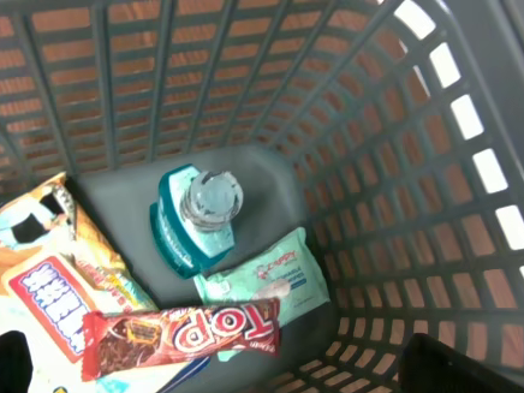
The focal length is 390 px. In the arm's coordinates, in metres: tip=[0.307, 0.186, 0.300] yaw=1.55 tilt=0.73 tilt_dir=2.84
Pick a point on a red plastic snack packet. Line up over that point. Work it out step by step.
Red plastic snack packet: pixel (134, 340)
Spot straight below the gripper: (139, 325)
Error right in the picture: about -0.004 m
Error up in the picture: about -0.012 m
Picture right, in the arm's axes = (cos(yaw), sin(yaw)) = (cos(1.55), sin(1.55)) = (0.021, 1.000)
Picture up, in the arm's axes = (-sin(yaw), cos(yaw)) = (-1.000, 0.021)
Move = error right * picture right + error up * picture up = -0.004 * (0.021, 1.000) + (-0.012) * (-1.000, 0.021) = (0.012, -0.004) m
Target = tip + move = (0.307, 0.186) + (0.012, -0.004) = (0.319, 0.182) m
Length of the move = sqrt(0.012^2 + (-0.004)^2) = 0.013 m
Lined up to begin with (within 0.02 m)? 0.013 < 0.02, so yes
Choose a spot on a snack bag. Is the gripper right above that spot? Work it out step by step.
Snack bag: pixel (280, 275)
Spot straight below the gripper: (139, 325)
Error right in the picture: about 0.132 m
Error up in the picture: about 0.046 m
Picture right, in the arm's axes = (cos(yaw), sin(yaw)) = (cos(1.55), sin(1.55)) = (0.021, 1.000)
Picture up, in the arm's axes = (-sin(yaw), cos(yaw)) = (-1.000, 0.021)
Move = error right * picture right + error up * picture up = 0.132 * (0.021, 1.000) + 0.046 * (-1.000, 0.021) = (-0.043, 0.133) m
Target = tip + move = (0.307, 0.186) + (-0.043, 0.133) = (0.264, 0.319) m
Length of the move = sqrt((-0.043)^2 + 0.133^2) = 0.140 m
Lined up (within 0.02 m)? 0.140 >= 0.02, so no
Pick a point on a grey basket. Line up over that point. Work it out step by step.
Grey basket: pixel (393, 113)
Spot straight below the gripper: (139, 325)
Error right in the picture: about 0.163 m
Error up in the picture: about 0.151 m
Picture right, in the arm's axes = (cos(yaw), sin(yaw)) = (cos(1.55), sin(1.55)) = (0.021, 1.000)
Picture up, in the arm's axes = (-sin(yaw), cos(yaw)) = (-1.000, 0.021)
Move = error right * picture right + error up * picture up = 0.163 * (0.021, 1.000) + 0.151 * (-1.000, 0.021) = (-0.148, 0.166) m
Target = tip + move = (0.307, 0.186) + (-0.148, 0.166) = (0.159, 0.352) m
Length of the move = sqrt((-0.148)^2 + 0.166^2) = 0.222 m
Lined up to begin with (within 0.02 m)? 0.222 >= 0.02, so no
